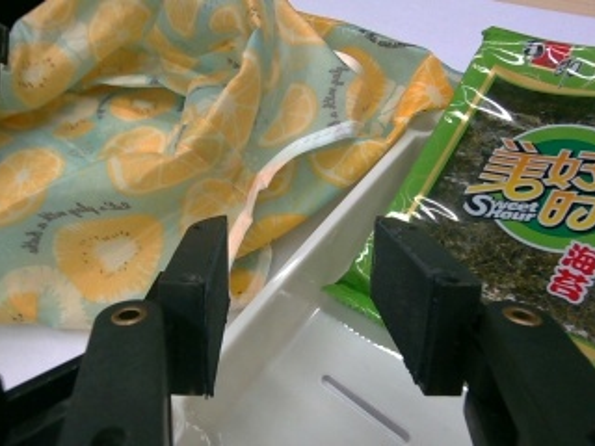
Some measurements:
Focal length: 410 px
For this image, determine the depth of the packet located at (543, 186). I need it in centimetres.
15.8 centimetres, roughly.
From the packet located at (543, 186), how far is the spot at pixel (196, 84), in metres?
That's roughly 0.191 metres.
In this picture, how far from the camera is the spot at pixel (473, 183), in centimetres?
Somewhere near 16.7 centimetres.
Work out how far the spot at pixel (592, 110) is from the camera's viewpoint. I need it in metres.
That's 0.160 metres.
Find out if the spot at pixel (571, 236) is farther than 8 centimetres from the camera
yes
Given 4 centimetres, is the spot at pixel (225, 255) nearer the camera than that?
no
